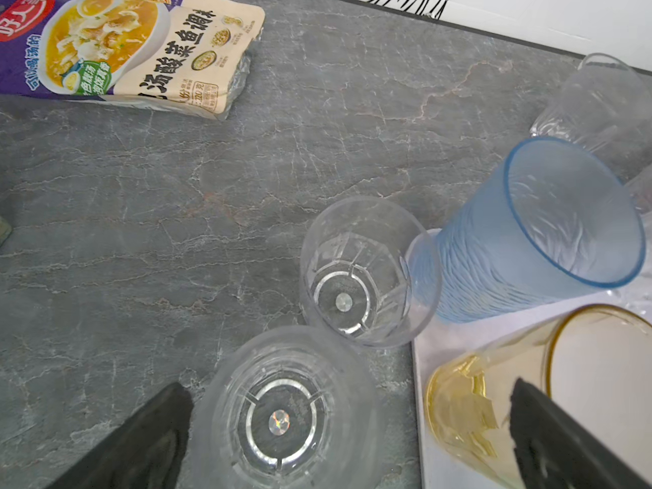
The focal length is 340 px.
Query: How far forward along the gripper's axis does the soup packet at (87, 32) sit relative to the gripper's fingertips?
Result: 0.268 meters.
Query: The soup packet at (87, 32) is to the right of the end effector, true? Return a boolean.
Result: False
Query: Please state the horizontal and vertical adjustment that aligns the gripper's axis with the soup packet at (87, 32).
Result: Left: 0.233 meters, then up: 0.079 meters.
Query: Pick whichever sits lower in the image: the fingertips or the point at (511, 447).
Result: The point at (511, 447).
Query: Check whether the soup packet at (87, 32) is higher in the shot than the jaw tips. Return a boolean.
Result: True.
